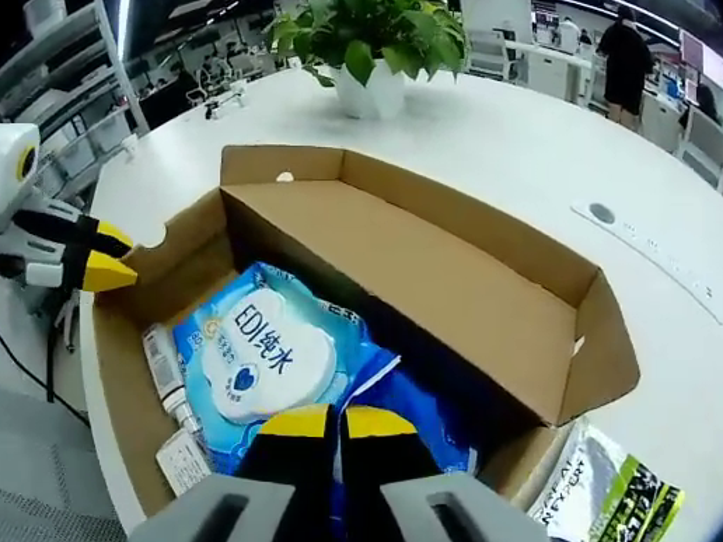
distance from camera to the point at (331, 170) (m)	0.33
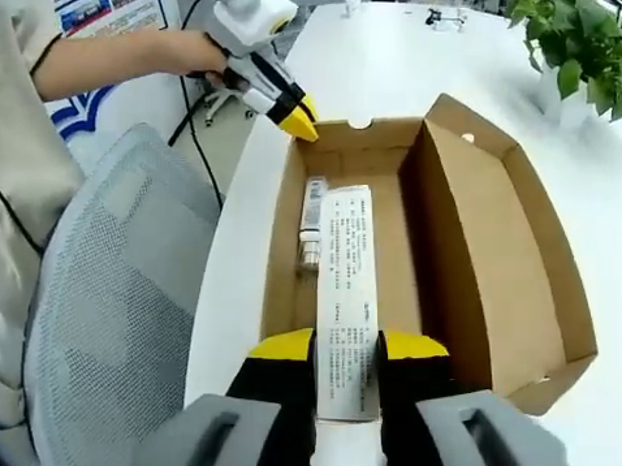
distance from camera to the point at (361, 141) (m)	0.31
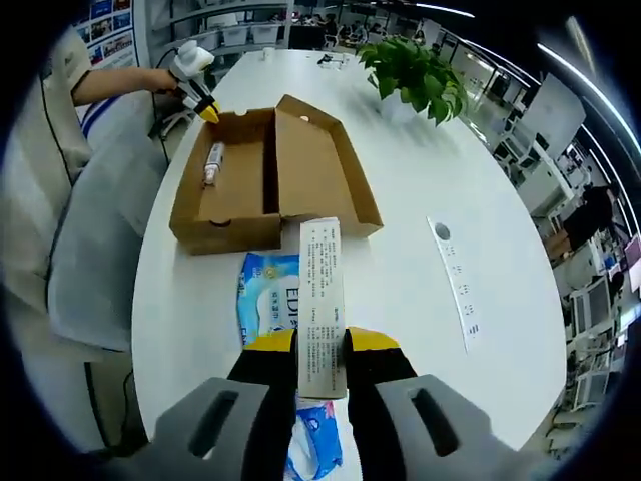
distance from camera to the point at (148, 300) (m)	0.25
